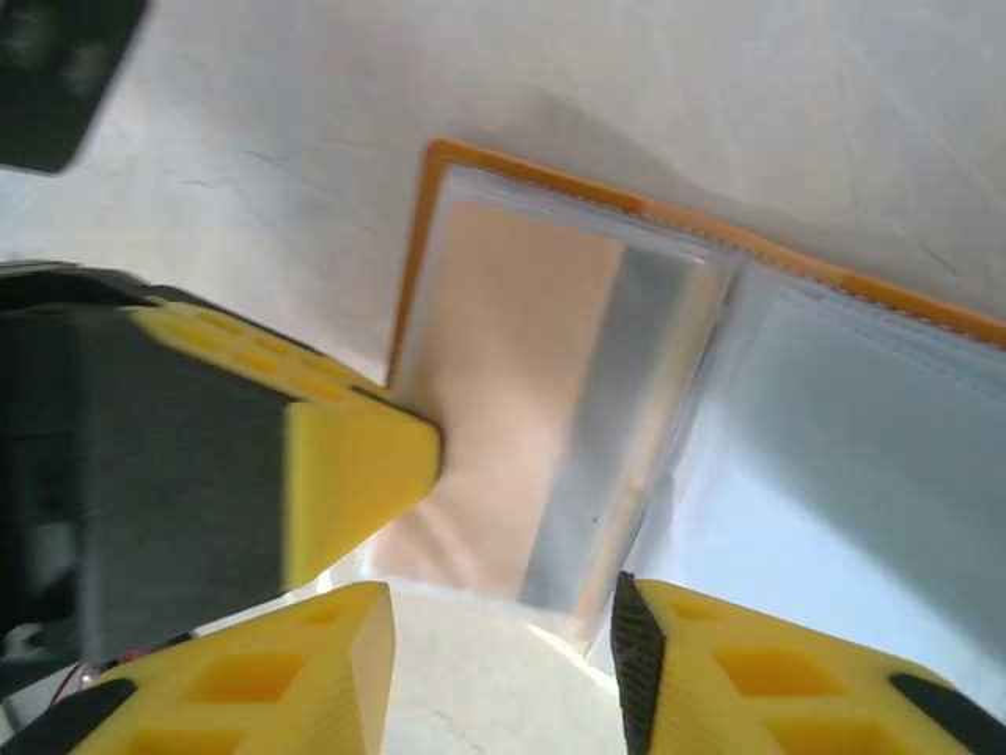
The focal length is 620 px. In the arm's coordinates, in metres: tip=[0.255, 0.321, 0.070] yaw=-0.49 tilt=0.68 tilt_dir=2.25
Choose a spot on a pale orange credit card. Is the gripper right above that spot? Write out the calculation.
Pale orange credit card: at (519, 394)
Where the gripper would land: (640, 506)
Offset right in the picture ≈ -0.029 m
Offset up in the picture ≈ 0.021 m
Picture right, in the arm's axes = (cos(yaw), sin(yaw)) = (cos(-0.49), sin(-0.49)) = (0.882, -0.471)
Picture up, in the arm's axes = (-sin(yaw), cos(yaw)) = (0.471, 0.882)
Move = offset right × picture right + offset up × picture up = -0.029 × (0.882, -0.471) + 0.021 × (0.471, 0.882) = (-0.016, 0.032) m
Goal = tip + move = (0.255, 0.321) + (-0.016, 0.032) = (0.239, 0.353) m
Distance to move = √((-0.016)² + 0.032²) = 0.036 m
Lined up (within 0.02 m)? 0.036 ≥ 0.02, so no
